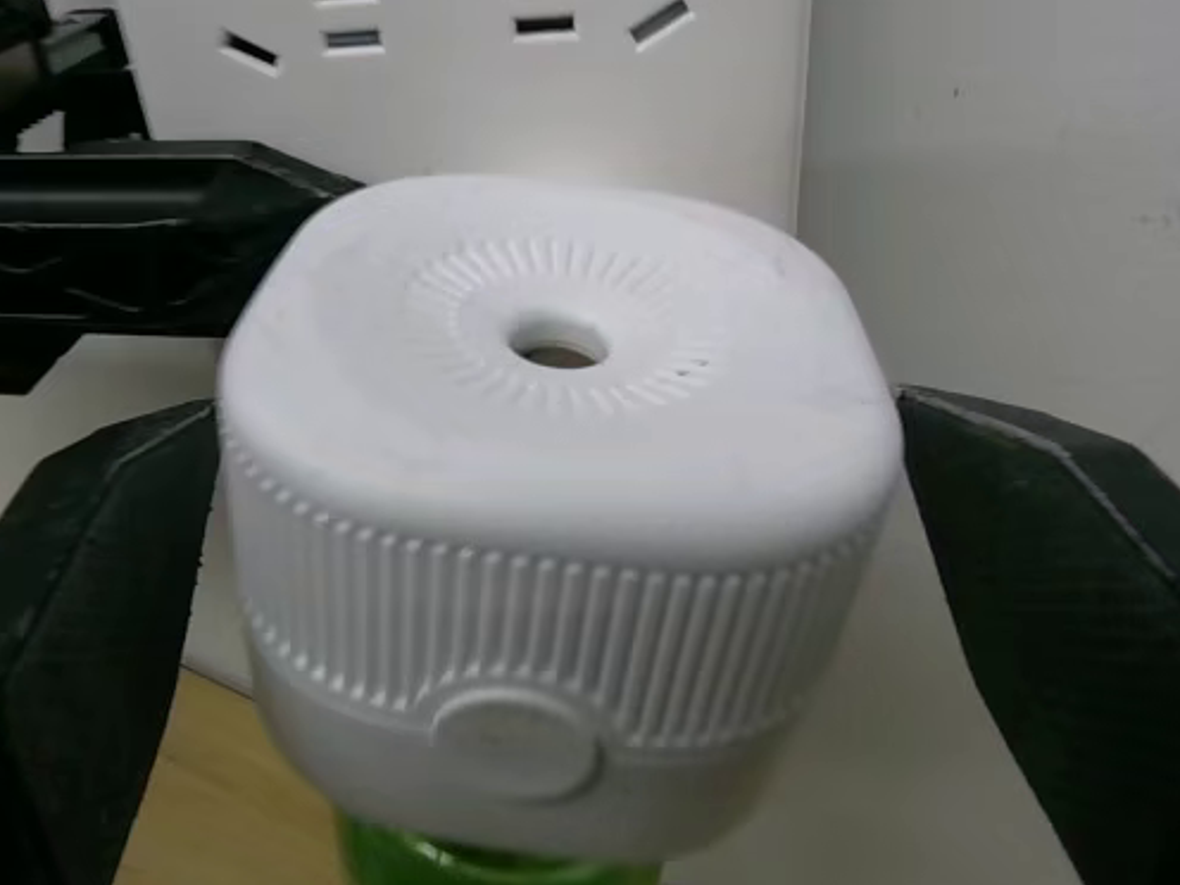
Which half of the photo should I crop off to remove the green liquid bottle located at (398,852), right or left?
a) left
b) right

a

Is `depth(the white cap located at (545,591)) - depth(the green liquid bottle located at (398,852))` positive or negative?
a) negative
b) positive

a

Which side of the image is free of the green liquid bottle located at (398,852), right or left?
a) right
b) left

a

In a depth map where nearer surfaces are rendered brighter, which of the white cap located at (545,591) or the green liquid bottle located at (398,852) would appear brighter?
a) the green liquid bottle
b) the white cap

b

